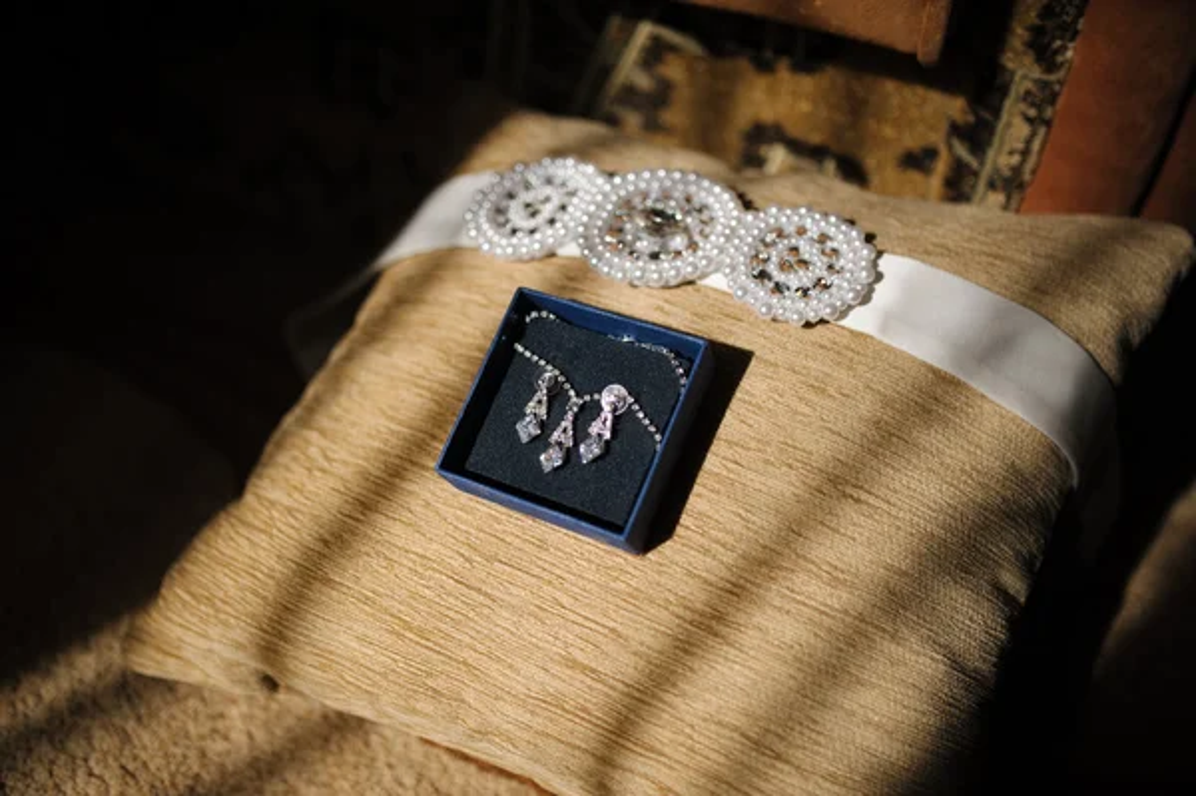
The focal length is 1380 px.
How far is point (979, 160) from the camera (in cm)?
58.7
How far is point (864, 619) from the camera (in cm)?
46.7
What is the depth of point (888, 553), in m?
0.472
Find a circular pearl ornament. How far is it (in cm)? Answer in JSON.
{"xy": [660, 228], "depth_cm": 52.6}
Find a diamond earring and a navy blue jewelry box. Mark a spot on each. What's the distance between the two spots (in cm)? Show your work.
Diamond earring: at (604, 421), depth ≈ 49.3 cm
Navy blue jewelry box: at (577, 483), depth ≈ 48.8 cm
Gap in the image plane ≈ 2.4 cm
Depth gap = 49.3 - 48.8 = 0.5 cm
Straight-line distance = sqrt(gap in the image plane^2 + depth gap^2) = sqrt(2.4^2 + 0.5^2) = 2.5 cm
